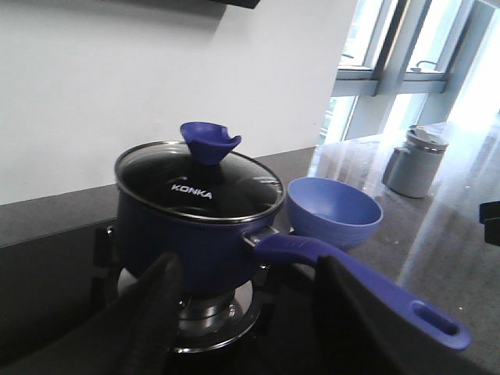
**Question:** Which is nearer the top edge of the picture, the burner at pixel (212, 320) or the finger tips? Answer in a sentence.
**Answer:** The finger tips are nearer the top of the picture than the burner at pixel (212, 320).

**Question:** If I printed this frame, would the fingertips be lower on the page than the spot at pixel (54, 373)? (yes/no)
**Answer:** No.

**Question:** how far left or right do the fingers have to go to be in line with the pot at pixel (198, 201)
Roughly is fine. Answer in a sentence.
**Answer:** Relative to the jaws, the side-to-side position of the pot at pixel (198, 201) is 4 centimetres to the left.

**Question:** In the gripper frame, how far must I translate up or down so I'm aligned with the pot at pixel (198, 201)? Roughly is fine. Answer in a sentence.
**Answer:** For the arm to point straight at the pot at pixel (198, 201), its up/down shift in the gripper frame is 7 centimetres down.

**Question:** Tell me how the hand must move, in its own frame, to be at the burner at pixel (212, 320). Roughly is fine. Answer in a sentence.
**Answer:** Measured from the fingertips in gripper coordinates, the burner at pixel (212, 320) lies 3 centimetres to the left, 20 centimetres down and 21 centimetres forward.

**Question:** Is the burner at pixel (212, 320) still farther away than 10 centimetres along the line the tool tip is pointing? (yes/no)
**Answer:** Yes

